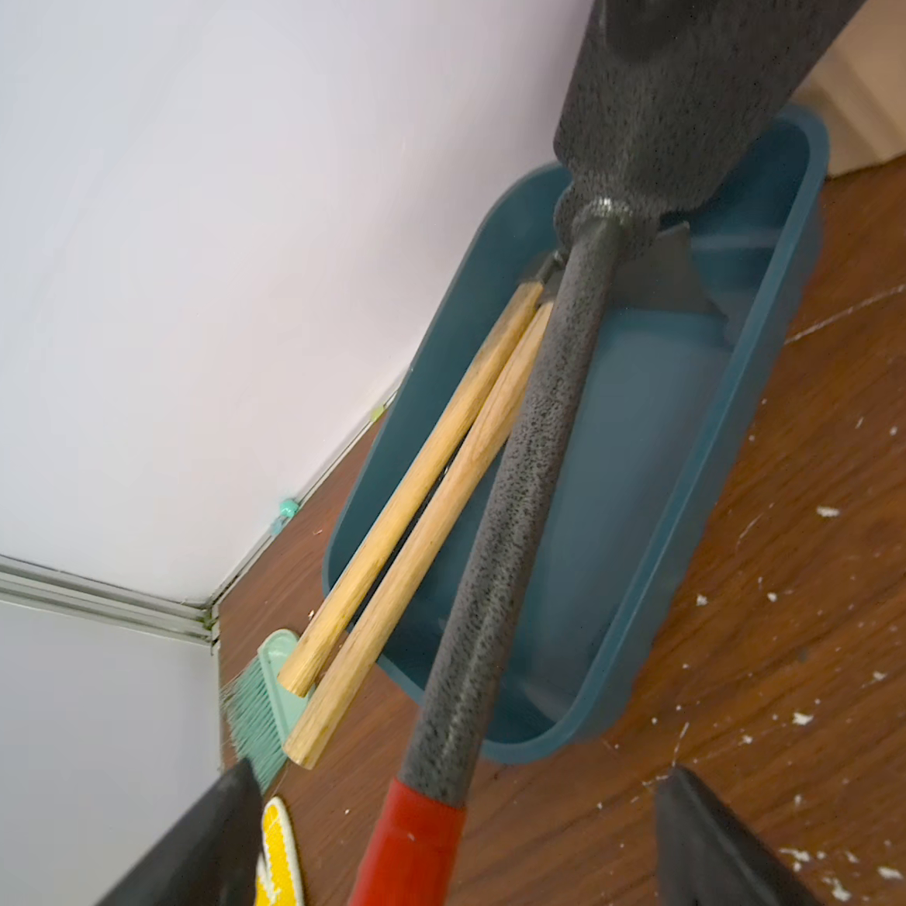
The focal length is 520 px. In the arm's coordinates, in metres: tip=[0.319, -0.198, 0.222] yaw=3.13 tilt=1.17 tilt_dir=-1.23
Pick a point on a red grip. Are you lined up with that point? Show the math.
Red grip: pixel (416, 823)
Going straight down, the gripper lands at: (744, 815)
Gap right in the picture ≈ -0.044 m
Gap up in the picture ≈ -0.006 m
Picture right, in the arm's axes = (cos(yaw), sin(yaw)) = (cos(3.13), sin(3.13)) = (-1.000, 0.012)
Picture up, in the arm's axes = (-sin(yaw), cos(yaw)) = (-0.012, -1.000)
Move = gap right * picture right + gap up * picture up = -0.044 * (-1.000, 0.012) + (-0.006) * (-0.012, -1.000) = (0.044, 0.005) m
New position = tip + move = (0.319, -0.198) + (0.044, 0.005) = (0.363, -0.193) m
Length of the move = sqrt(0.044^2 + 0.005^2) = 0.044 m
Lined up (within 0.02 m)? 0.044 >= 0.02, so no
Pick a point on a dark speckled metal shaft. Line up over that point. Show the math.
Dark speckled metal shaft: pixel (499, 565)
Going straight down, the gripper lands at: (744, 815)
Gap right in the picture ≈ -0.021 m
Gap up in the picture ≈ 0.063 m
Picture right, in the arm's axes = (cos(yaw), sin(yaw)) = (cos(3.13), sin(3.13)) = (-1.000, 0.012)
Picture up, in the arm's axes = (-sin(yaw), cos(yaw)) = (-0.012, -1.000)
Move = gap right * picture right + gap up * picture up = -0.021 * (-1.000, 0.012) + 0.063 * (-0.012, -1.000) = (0.020, -0.063) m
New position = tip + move = (0.319, -0.198) + (0.020, -0.063) = (0.339, -0.261) m
Length of the move = sqrt(0.020^2 + (-0.063)^2) = 0.066 m
Already lined up (within 0.02 m)? 0.066 >= 0.02, so no
